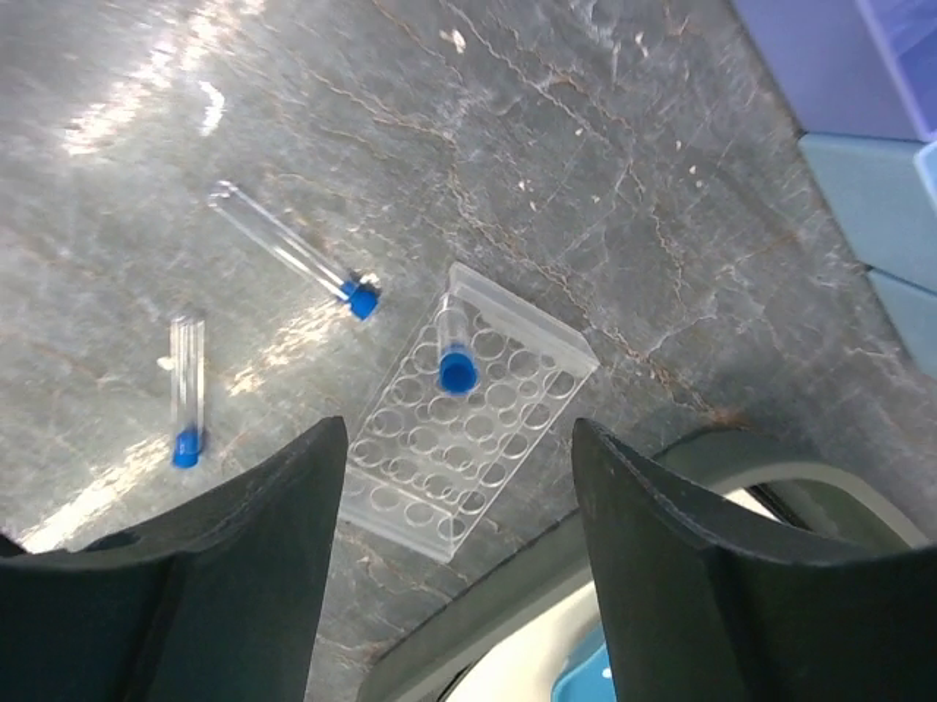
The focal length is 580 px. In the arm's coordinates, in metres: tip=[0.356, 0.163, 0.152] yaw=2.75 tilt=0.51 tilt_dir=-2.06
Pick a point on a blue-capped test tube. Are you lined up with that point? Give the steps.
Blue-capped test tube: pixel (229, 201)
Going straight down, the gripper lands at: (451, 362)
Error right in the picture ≈ -0.095 m
Error up in the picture ≈ 0.046 m
Picture right, in the arm's axes = (cos(yaw), sin(yaw)) = (cos(2.75), sin(2.75)) = (-0.924, 0.382)
Picture up, in the arm's axes = (-sin(yaw), cos(yaw)) = (-0.382, -0.924)
Move = error right × picture right + error up × picture up = -0.095 × (-0.924, 0.382) + 0.046 × (-0.382, -0.924) = (0.070, -0.079) m
Target = tip + move = (0.356, 0.163) + (0.070, -0.079) = (0.426, 0.084) m
Distance to move = √(0.070² + (-0.079)²) = 0.106 m
Lined up (within 0.02 m)? 0.106 ≥ 0.02, so no
